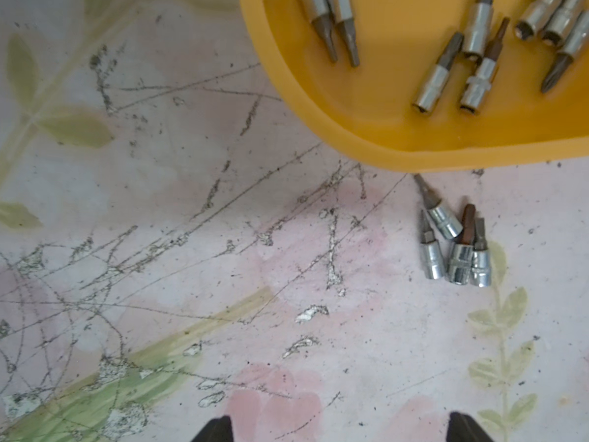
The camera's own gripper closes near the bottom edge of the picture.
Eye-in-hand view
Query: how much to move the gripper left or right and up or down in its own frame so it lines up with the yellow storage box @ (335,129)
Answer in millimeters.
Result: 1 to the left, then 74 up
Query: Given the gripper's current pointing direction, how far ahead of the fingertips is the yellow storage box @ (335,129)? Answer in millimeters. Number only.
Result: 33
